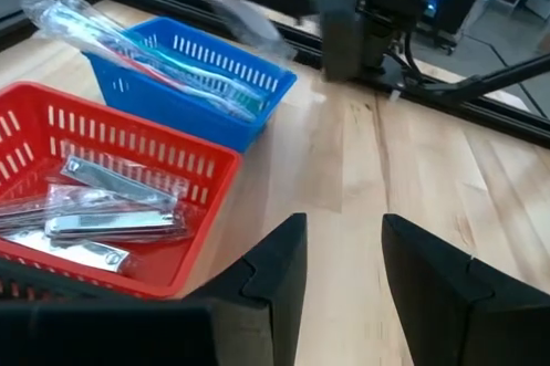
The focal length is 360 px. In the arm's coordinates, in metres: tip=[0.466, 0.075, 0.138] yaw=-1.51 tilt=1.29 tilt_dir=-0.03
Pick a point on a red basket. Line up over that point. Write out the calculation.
Red basket: pixel (14, 128)
Spot straight below the gripper: below the image
Error right in the image ≈ -0.182 m
Error up in the image ≈ 0.121 m
Image right, in the arm's axes = (cos(yaw), sin(yaw)) = (cos(-1.51), sin(-1.51)) = (0.061, -0.998)
Image up, in the arm's axes = (-sin(yaw), cos(yaw)) = (0.998, 0.061)
Move = error right * image right + error up * image up = -0.182 * (0.061, -0.998) + 0.121 * (0.998, 0.061) = (0.110, 0.189) m
New position = tip + move = (0.466, 0.075) + (0.110, 0.189) = (0.576, 0.264) m
Distance to move = sqrt(0.110^2 + 0.189^2) = 0.219 m
Lined up before the move (within 0.02 m)? 0.219 >= 0.02, so no
